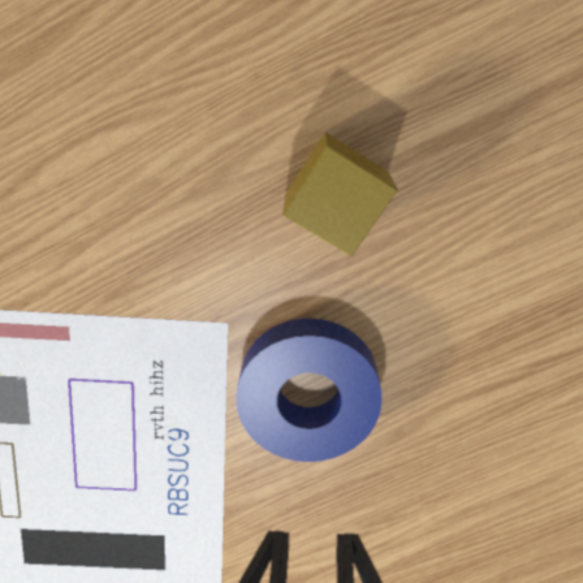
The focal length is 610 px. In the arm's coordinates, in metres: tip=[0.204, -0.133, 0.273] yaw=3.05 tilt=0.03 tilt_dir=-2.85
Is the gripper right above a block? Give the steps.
Block: at (338, 194)
Going straight down, the gripper lands at: (310, 235)
Error right in the image ≈ 0.011 m
Error up in the image ≈ 0.030 m
Image right, in the arm's axes = (cos(yaw), sin(yaw)) = (cos(3.05), sin(3.05)) = (-0.996, 0.091)
Image up, in the arm's axes = (-sin(yaw), cos(yaw)) = (-0.091, -0.996)
Move = error right × image right + error up × image up = 0.011 × (-0.996, 0.091) + 0.030 × (-0.091, -0.996) = (-0.014, -0.029) m
Target = tip + move = (0.204, -0.133) + (-0.014, -0.029) = (0.190, -0.162) m
Distance to move = √((-0.014)² + (-0.029)²) = 0.032 m
Lined up (within 0.02 m)? 0.032 ≥ 0.02, so no
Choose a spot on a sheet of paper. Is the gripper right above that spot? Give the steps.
Sheet of paper: at (31, 447)
Going straight down, the gripper lands at: (310, 235)
Error right in the image ≈ -0.146 m
Error up in the image ≈ -0.122 m
Image right, in the arm's axes = (cos(yaw), sin(yaw)) = (cos(3.05), sin(3.05)) = (-0.996, 0.091)
Image up, in the arm's axes = (-sin(yaw), cos(yaw)) = (-0.091, -0.996)
Move = error right × image right + error up × image up = -0.146 × (-0.996, 0.091) + (-0.122) × (-0.091, -0.996) = (0.157, 0.108) m
Target = tip + move = (0.204, -0.133) + (0.157, 0.108) = (0.361, -0.025) m
Distance to move = √(0.157² + 0.108²) = 0.191 m
Lined up (within 0.02 m)? 0.191 ≥ 0.02, so no
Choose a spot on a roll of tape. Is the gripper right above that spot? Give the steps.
Roll of tape: at (306, 423)
Going straight down, the gripper lands at: (310, 235)
Error right in the image ≈ 0.001 m
Error up in the image ≈ -0.094 m
Image right, in the arm's axes = (cos(yaw), sin(yaw)) = (cos(3.05), sin(3.05)) = (-0.996, 0.091)
Image up, in the arm's axes = (-sin(yaw), cos(yaw)) = (-0.091, -0.996)
Move = error right × image right + error up × image up = 0.001 × (-0.996, 0.091) + (-0.094) × (-0.091, -0.996) = (0.008, 0.094) m
Target = tip + move = (0.204, -0.133) + (0.008, 0.094) = (0.212, -0.039) m
Distance to move = √(0.008² + 0.094²) = 0.094 m
Lined up (within 0.02 m)? 0.094 ≥ 0.02, so no
